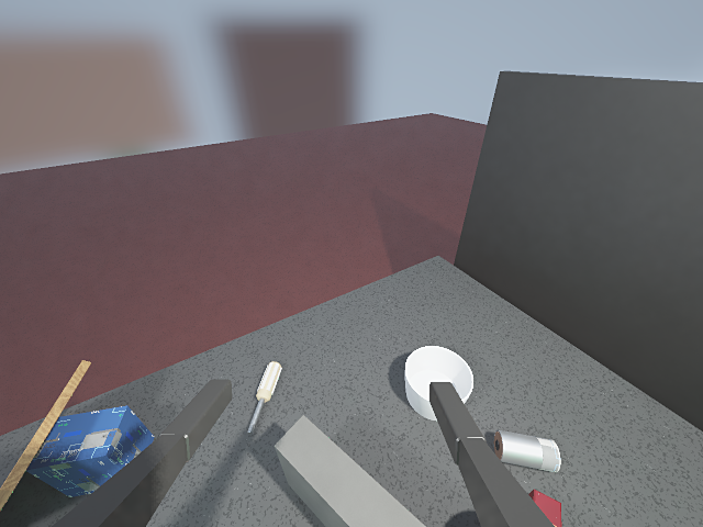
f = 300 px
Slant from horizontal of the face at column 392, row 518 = 0°
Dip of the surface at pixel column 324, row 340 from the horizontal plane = 0°
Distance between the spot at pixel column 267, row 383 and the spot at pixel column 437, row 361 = 25.1 cm
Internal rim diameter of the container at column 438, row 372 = 8.5 cm
